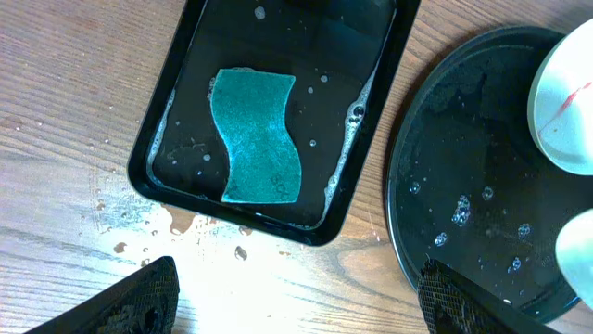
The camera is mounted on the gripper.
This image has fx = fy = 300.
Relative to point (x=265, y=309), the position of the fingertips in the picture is higher.
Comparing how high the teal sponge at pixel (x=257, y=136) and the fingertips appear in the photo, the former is higher.
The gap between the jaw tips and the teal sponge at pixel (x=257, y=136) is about 19.8cm.
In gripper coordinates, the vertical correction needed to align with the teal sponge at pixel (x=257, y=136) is 2.5cm down.
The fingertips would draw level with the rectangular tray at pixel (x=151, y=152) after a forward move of 16.9cm.
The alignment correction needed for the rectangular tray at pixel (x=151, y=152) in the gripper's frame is 12.8cm to the left and 3.1cm down.
